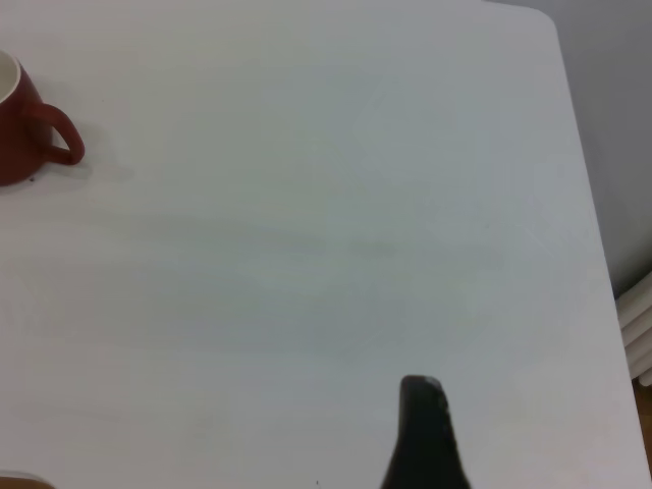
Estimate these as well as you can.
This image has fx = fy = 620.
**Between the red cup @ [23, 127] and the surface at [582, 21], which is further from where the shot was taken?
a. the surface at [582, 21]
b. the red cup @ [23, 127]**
a

